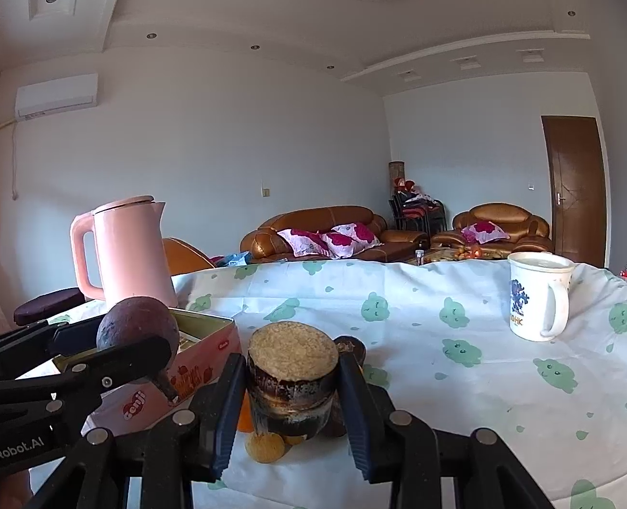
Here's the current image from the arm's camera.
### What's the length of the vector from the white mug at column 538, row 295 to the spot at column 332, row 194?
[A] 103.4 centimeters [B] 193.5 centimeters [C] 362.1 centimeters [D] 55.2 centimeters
C

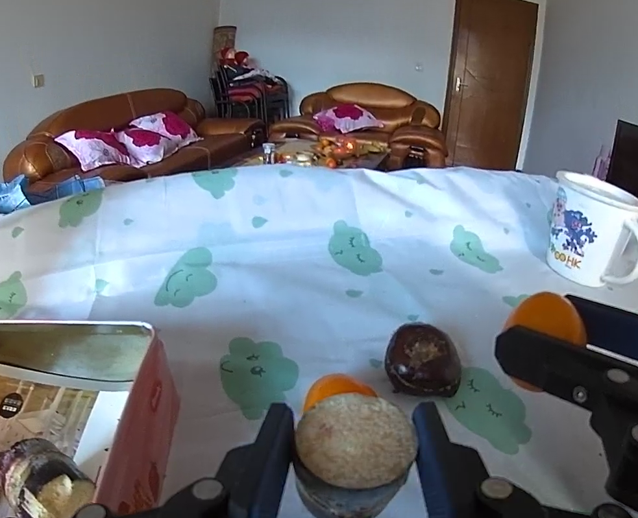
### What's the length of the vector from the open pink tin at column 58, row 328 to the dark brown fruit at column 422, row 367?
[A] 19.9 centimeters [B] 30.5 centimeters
A

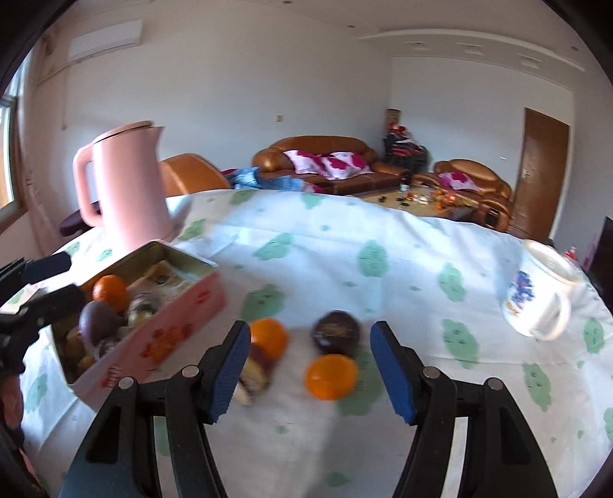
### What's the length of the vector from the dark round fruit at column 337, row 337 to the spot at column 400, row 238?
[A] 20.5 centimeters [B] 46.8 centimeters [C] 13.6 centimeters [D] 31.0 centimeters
A

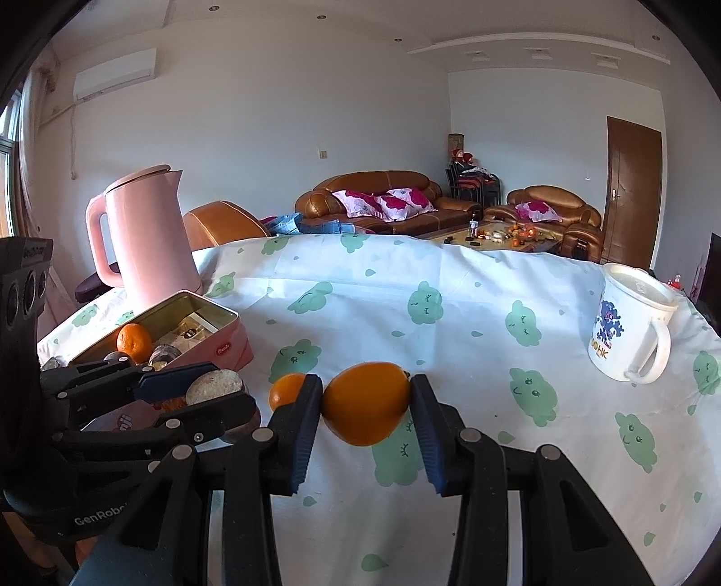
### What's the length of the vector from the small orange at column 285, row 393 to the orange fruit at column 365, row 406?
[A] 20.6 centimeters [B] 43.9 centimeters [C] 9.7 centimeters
C

